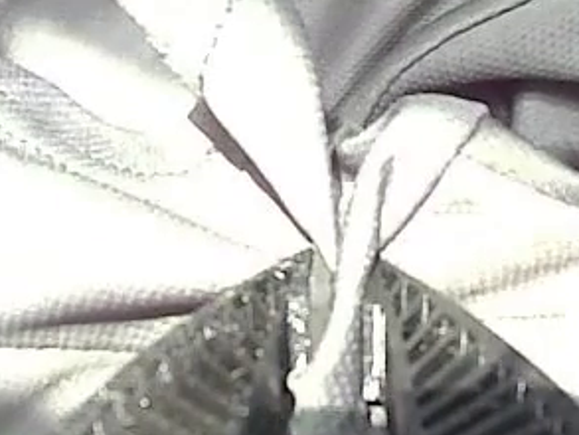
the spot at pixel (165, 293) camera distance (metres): 0.15
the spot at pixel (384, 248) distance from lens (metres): 0.15
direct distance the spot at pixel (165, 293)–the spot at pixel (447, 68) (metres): 0.06
